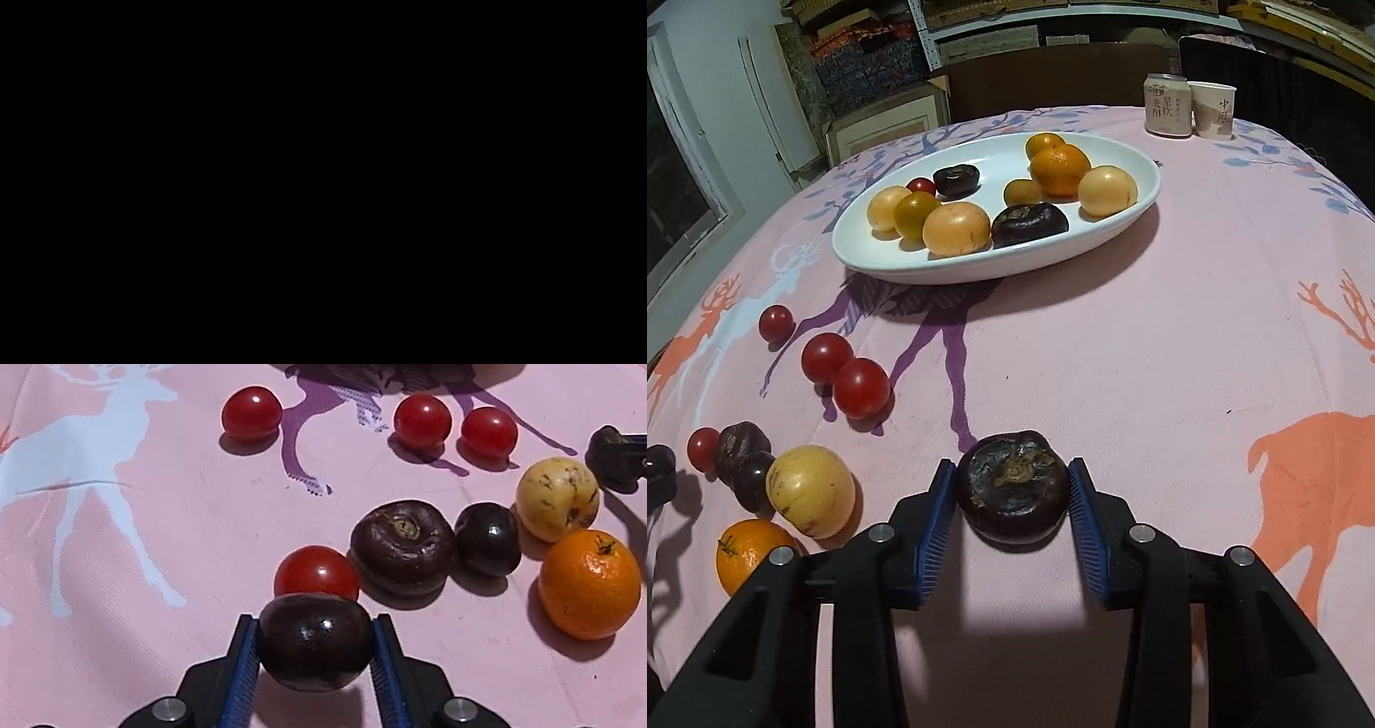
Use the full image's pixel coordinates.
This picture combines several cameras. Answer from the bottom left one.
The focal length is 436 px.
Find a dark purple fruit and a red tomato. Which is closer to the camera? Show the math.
Dark purple fruit: pixel (316, 641), depth ≈ 10.4 cm
Red tomato: pixel (316, 572), depth ≈ 14.2 cm
Depths: 10.4 < 14.2
Answer: dark purple fruit
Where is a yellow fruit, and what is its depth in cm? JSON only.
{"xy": [558, 499], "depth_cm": 16.6}
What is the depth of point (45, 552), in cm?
17.4
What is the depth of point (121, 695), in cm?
13.4
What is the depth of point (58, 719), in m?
0.125
